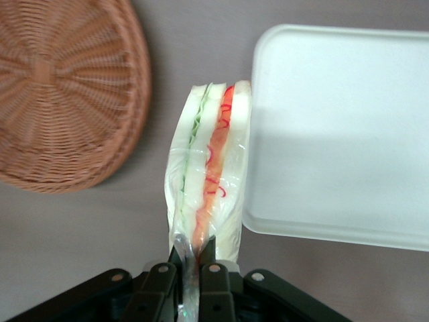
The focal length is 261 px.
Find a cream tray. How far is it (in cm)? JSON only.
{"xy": [341, 127], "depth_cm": 32.2}
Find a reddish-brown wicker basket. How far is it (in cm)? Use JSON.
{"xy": [64, 87], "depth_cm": 32.5}
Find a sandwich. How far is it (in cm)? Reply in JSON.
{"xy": [208, 168], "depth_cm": 15.6}
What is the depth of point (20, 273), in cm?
45.1
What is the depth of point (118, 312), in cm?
10.5
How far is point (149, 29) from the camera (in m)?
0.309
